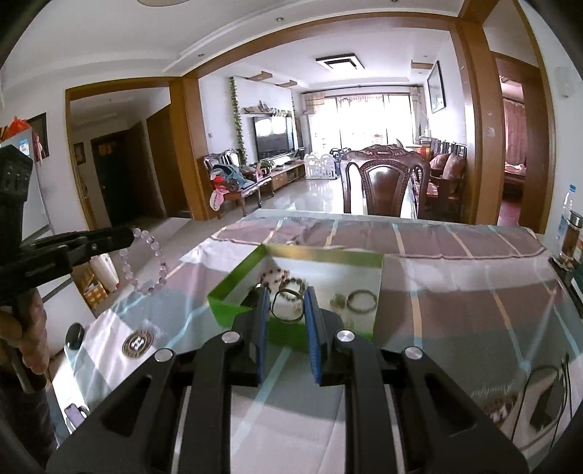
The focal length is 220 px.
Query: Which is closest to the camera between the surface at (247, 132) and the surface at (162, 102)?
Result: the surface at (162, 102)
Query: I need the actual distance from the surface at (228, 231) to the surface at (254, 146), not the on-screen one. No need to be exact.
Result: 13 feet
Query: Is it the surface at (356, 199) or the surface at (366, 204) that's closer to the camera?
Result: the surface at (366, 204)
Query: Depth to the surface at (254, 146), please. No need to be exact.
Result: 14 feet
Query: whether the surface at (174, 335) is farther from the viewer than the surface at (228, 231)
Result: no
